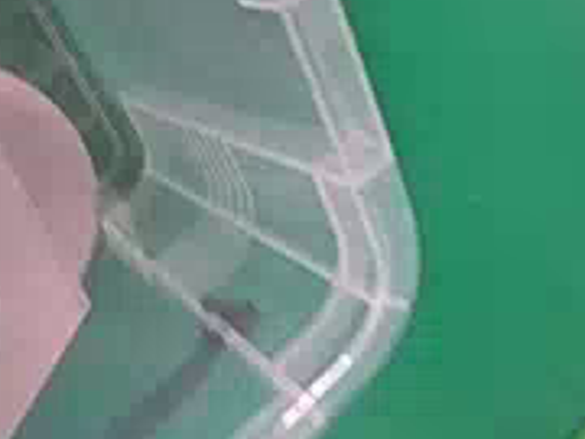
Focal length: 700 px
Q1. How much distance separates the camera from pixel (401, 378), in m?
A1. 0.451 m.

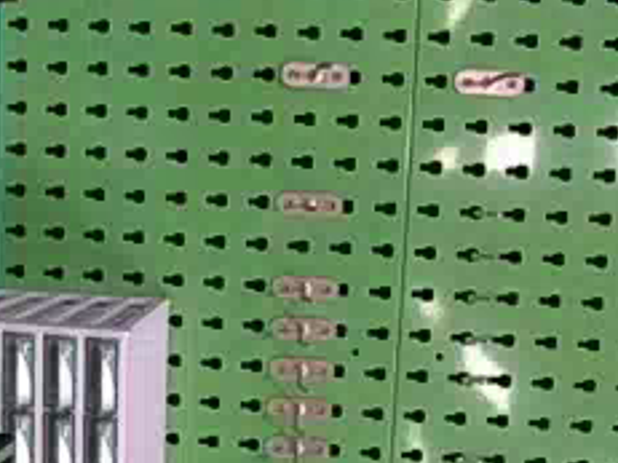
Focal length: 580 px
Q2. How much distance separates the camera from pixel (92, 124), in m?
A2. 0.684 m.

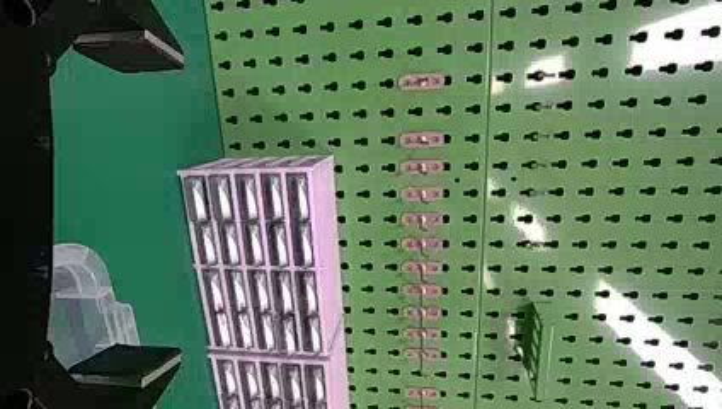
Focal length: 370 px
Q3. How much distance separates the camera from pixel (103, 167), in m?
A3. 0.449 m.

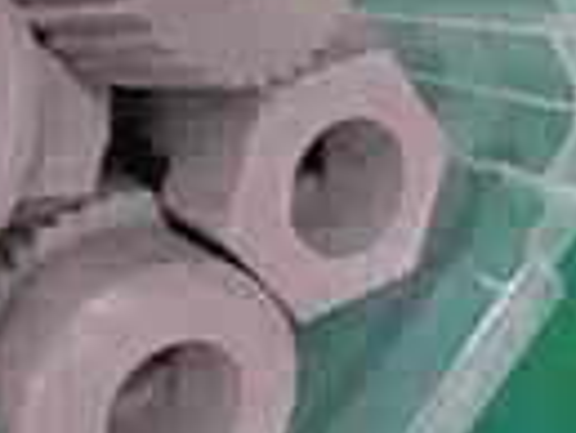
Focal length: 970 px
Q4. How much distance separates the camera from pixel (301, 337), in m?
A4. 0.391 m.

